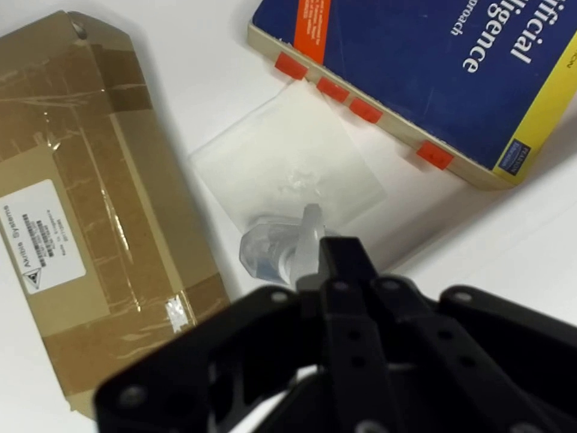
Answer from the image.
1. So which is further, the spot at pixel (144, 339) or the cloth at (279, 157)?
The cloth at (279, 157)
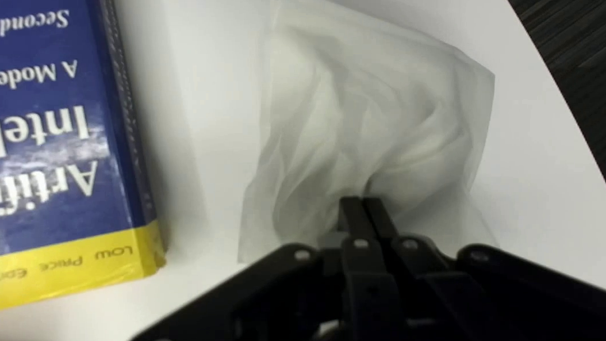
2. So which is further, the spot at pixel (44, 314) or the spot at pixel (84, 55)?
The spot at pixel (44, 314)
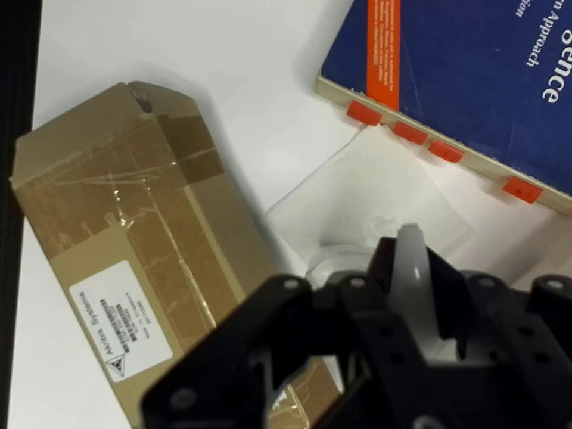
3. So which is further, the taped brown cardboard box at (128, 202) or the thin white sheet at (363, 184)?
The thin white sheet
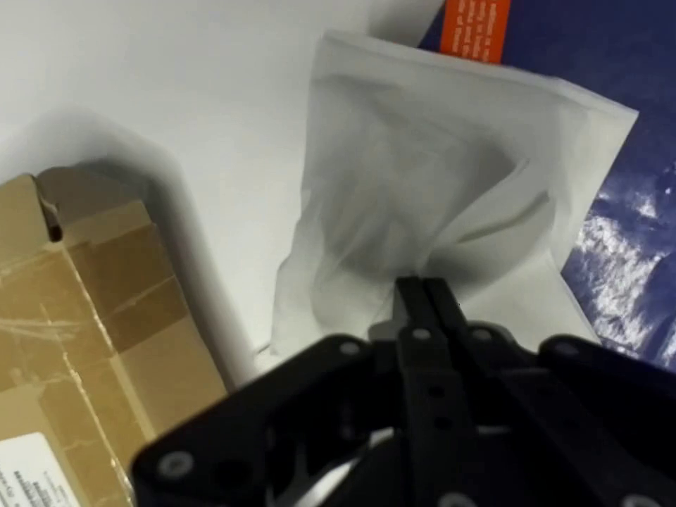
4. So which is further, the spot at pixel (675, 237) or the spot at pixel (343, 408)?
The spot at pixel (675, 237)
